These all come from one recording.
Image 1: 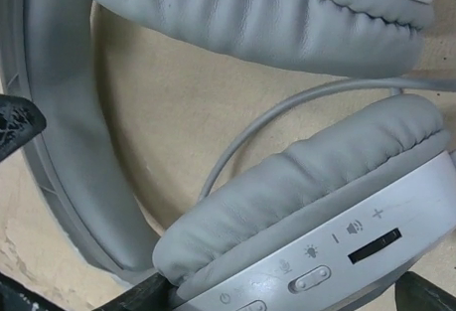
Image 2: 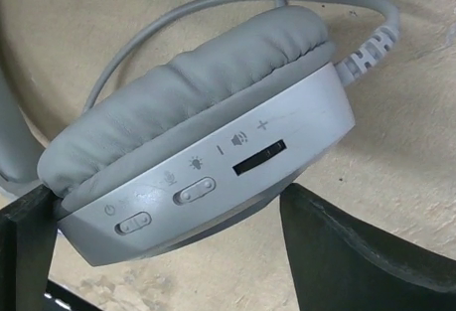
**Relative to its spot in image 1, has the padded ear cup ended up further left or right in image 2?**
left

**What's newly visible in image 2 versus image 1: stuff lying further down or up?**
down

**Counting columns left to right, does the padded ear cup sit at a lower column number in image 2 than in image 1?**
yes

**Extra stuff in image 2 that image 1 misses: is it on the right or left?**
right

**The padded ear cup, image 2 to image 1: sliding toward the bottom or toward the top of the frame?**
toward the bottom

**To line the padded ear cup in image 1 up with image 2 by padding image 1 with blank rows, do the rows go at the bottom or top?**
bottom

